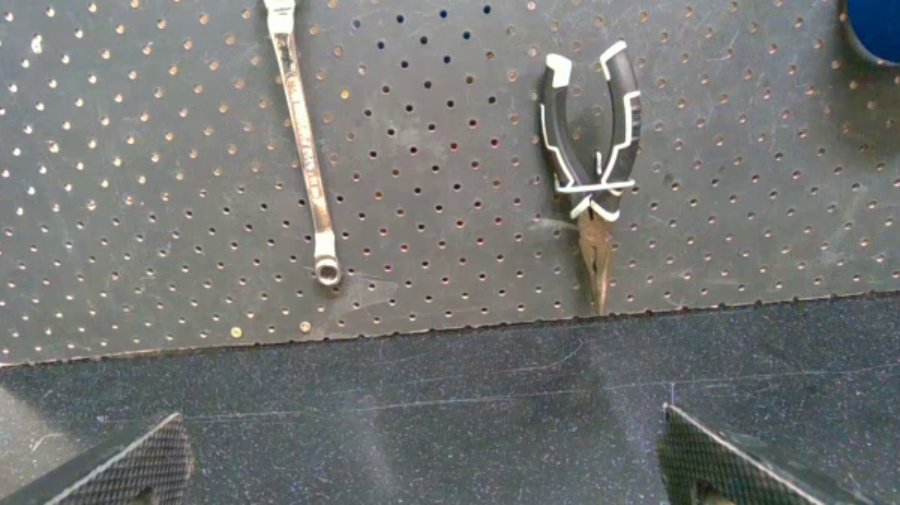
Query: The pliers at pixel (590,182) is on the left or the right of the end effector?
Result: Right.
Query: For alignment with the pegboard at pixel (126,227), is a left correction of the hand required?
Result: Yep.
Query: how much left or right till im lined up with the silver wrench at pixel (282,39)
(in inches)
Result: 3.5 in to the left.
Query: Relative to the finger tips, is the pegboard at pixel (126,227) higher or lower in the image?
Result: Higher.
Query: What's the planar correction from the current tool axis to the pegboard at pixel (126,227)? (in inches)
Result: 8.3 in to the left, 2.2 in down.
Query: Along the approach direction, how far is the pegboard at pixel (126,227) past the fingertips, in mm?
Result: Around 225 mm.
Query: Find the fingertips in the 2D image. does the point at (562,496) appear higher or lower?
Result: Lower.
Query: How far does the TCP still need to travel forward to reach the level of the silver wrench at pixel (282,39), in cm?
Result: Around 22.8 cm.
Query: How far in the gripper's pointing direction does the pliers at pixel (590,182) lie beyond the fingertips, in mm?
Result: Around 235 mm.
